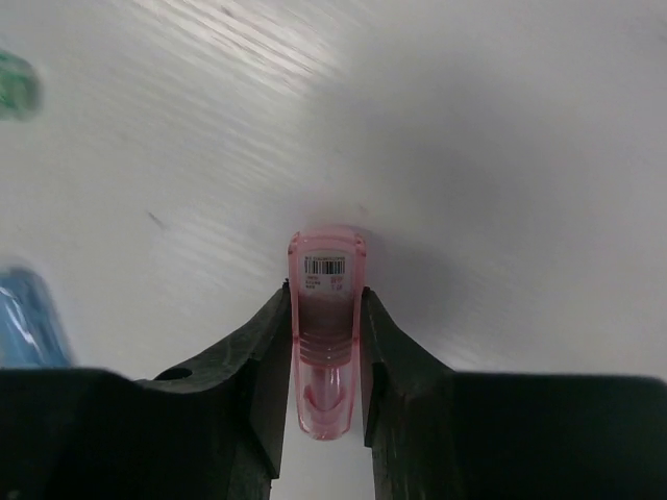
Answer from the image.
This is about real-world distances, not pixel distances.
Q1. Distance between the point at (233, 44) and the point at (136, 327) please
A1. approx. 0.116 m

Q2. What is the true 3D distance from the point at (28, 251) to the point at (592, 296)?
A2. approx. 0.220 m

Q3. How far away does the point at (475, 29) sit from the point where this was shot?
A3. approx. 0.128 m

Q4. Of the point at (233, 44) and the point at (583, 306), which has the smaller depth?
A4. the point at (233, 44)

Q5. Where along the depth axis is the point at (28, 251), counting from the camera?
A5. approx. 0.156 m

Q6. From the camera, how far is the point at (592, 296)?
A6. approx. 0.160 m

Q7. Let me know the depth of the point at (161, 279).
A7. approx. 0.159 m

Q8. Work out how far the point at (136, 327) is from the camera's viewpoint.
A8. approx. 0.167 m

